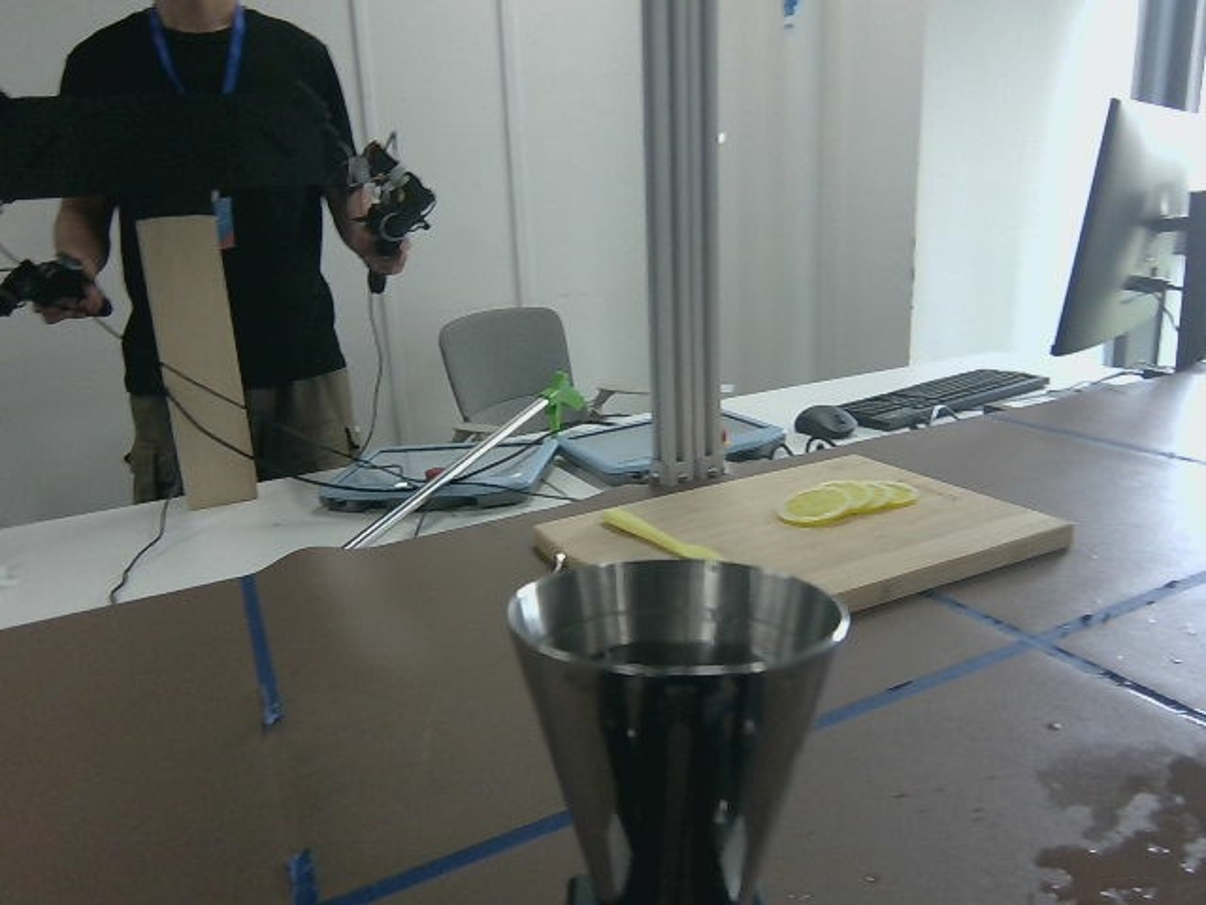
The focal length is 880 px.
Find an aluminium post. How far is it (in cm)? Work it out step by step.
Pixel: (683, 227)
Edge pixels: (646, 246), (716, 245)
Span in the image = sqrt((716 - 646)^2 + (246 - 245)^2) = 70 px
Real span: about 6.1 cm
Distance = focal length * real span / span in the image = 880 * 6.1 / 70 = 76.7 cm
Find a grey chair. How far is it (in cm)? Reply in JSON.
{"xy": [498, 359], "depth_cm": 238.1}
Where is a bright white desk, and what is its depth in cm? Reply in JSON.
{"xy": [114, 559], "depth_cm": 105.5}
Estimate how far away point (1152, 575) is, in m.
0.573
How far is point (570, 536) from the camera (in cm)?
67.6
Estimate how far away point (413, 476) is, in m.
1.195
